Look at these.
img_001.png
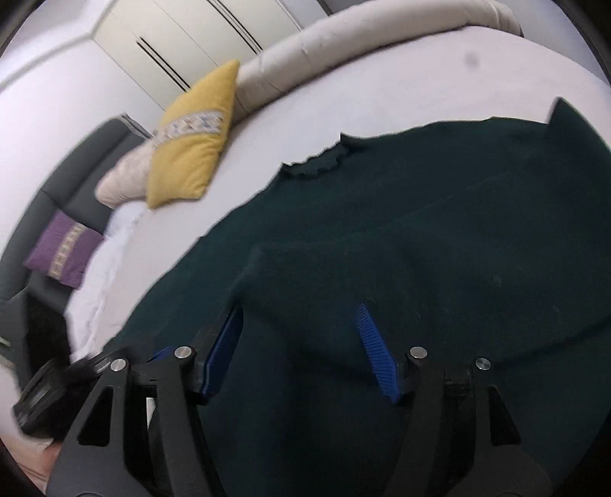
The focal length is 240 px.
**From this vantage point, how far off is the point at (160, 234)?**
61 centimetres, roughly.

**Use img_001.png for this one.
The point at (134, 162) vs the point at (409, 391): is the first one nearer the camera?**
no

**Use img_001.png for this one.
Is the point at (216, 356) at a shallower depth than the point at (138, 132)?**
yes

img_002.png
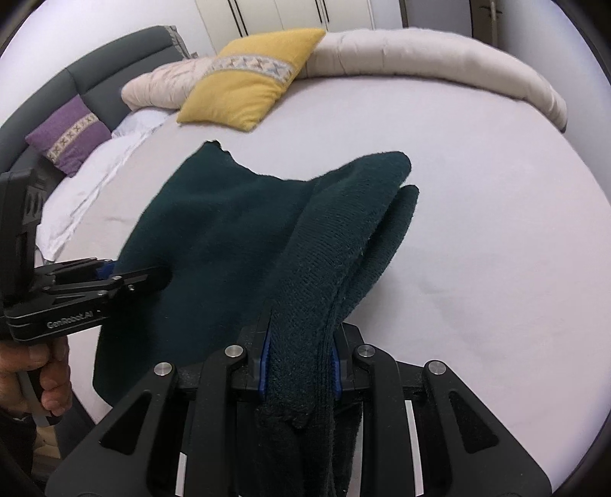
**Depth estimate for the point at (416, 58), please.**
It's about 44 centimetres away.

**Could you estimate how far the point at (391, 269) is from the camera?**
That's 23 centimetres.

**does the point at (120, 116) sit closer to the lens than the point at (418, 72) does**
no

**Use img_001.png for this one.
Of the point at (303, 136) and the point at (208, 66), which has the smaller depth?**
The point at (303, 136), I think.

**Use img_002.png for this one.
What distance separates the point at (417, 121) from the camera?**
It's roughly 38 centimetres from the lens.

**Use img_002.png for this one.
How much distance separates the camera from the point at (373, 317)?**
20 centimetres or so.

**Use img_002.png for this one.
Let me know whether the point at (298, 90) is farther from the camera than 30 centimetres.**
yes

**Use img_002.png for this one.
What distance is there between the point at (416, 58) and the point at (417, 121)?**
Around 29 centimetres.

